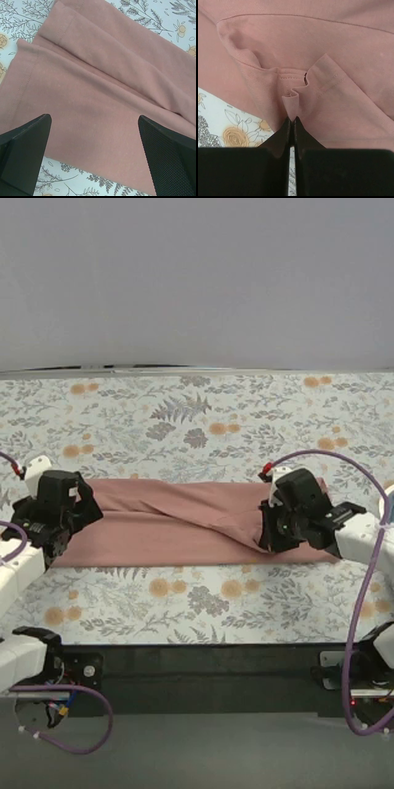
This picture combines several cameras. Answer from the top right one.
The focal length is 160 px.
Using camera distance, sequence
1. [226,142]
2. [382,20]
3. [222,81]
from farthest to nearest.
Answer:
[226,142] > [222,81] > [382,20]

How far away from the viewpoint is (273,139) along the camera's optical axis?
9.1 cm

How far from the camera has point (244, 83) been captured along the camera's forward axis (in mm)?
184

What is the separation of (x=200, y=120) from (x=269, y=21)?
0.543 ft

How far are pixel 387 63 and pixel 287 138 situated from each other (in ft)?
0.36

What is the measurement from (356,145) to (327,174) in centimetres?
15.3

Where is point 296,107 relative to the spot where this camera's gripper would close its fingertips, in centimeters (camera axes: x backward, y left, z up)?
(-1.1, -0.4, 1.2)

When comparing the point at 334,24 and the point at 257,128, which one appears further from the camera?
the point at 257,128

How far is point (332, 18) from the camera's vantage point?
0.14 meters

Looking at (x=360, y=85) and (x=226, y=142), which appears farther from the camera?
(x=226, y=142)

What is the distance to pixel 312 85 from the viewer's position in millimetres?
164

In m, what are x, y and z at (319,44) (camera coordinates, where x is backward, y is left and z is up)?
(-0.152, -0.022, 0.050)

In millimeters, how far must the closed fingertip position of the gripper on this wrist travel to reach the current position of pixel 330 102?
44

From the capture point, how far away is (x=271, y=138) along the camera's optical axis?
92 millimetres

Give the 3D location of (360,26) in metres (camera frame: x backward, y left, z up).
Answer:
(-0.138, -0.055, 0.061)

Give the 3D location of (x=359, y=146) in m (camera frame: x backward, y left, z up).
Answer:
(-0.168, -0.066, -0.051)

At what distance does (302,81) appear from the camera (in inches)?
6.50

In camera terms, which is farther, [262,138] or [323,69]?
[262,138]

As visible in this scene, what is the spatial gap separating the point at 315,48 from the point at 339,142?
100mm

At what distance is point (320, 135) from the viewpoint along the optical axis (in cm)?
17.2

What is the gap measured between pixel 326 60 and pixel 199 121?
0.19 meters

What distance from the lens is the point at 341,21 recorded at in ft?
0.46

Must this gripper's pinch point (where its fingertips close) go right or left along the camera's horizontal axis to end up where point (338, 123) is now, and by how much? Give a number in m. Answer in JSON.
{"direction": "right", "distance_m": 0.048}

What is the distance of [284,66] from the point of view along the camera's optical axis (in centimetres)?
16.9

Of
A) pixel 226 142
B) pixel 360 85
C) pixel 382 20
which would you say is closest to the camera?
pixel 382 20

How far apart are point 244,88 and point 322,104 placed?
9.1 cm

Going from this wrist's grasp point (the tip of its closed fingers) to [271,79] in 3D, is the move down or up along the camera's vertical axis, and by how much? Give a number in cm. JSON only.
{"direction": "up", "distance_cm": 4.0}
